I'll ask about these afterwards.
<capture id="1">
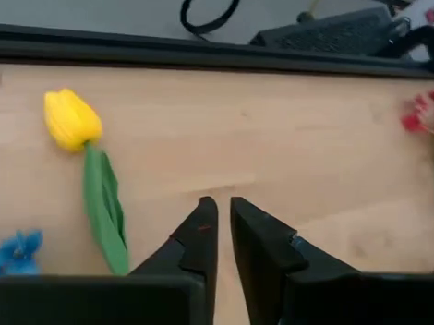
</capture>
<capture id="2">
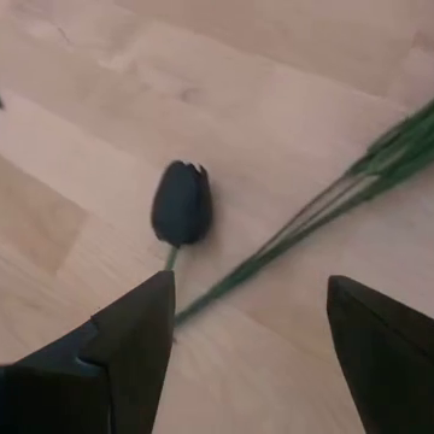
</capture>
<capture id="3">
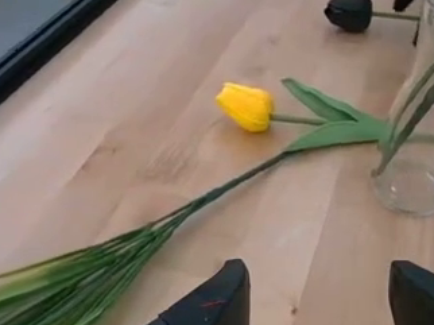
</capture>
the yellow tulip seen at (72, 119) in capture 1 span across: 3cm
